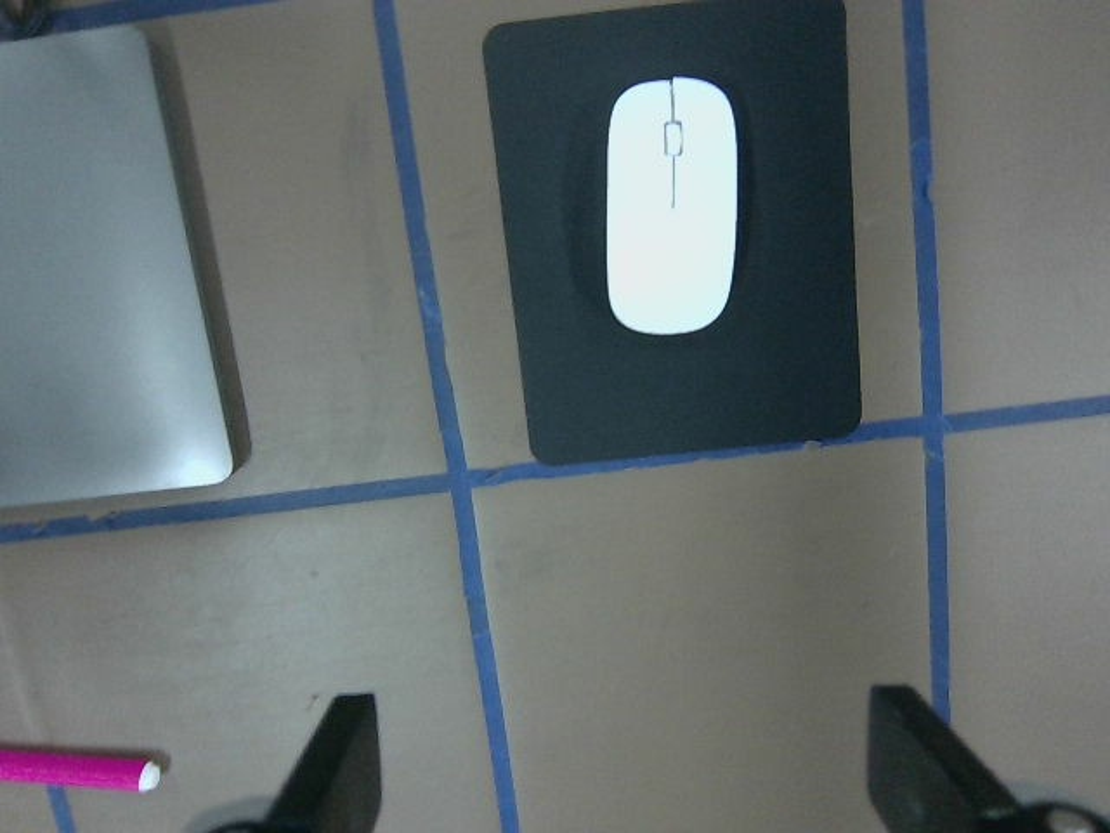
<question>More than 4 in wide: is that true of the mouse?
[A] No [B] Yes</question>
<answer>[A] No</answer>
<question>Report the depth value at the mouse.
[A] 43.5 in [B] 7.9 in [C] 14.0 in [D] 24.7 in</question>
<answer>[C] 14.0 in</answer>
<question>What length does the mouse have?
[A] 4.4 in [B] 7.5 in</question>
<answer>[A] 4.4 in</answer>
